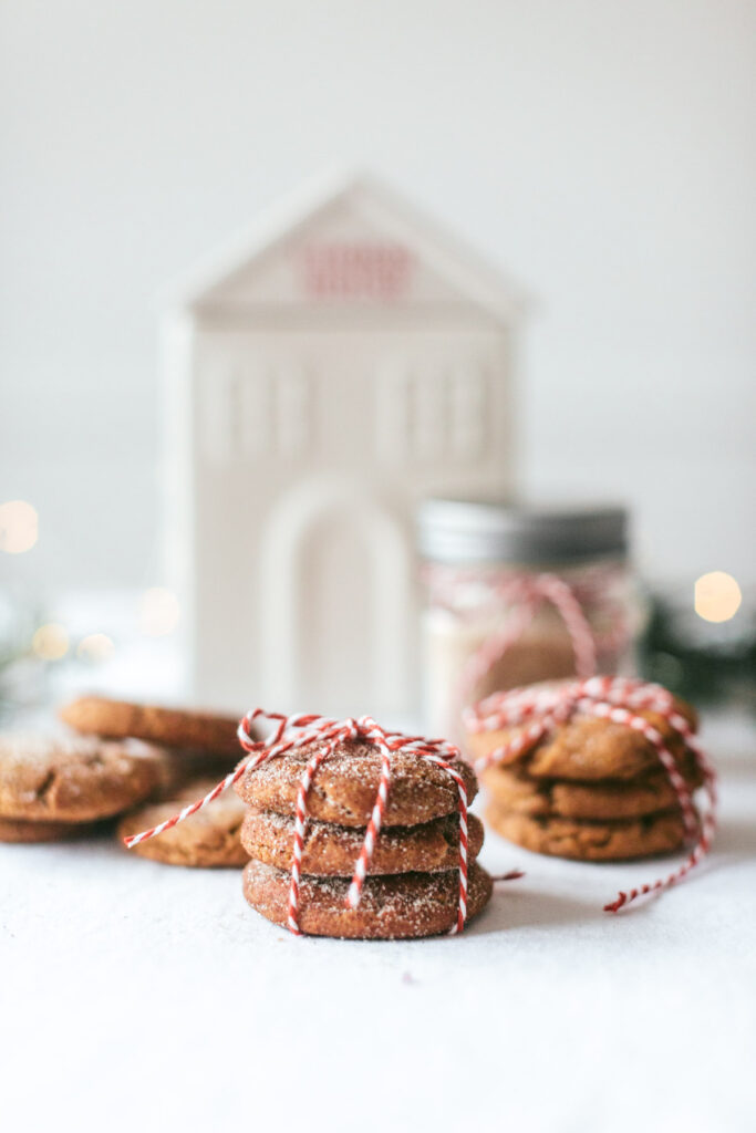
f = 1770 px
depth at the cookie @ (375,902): 19 inches
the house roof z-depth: 27 inches
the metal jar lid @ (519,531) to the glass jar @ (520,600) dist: 1 inch
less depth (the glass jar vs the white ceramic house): the glass jar
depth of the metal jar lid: 24 inches
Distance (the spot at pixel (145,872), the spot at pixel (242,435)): 9 inches
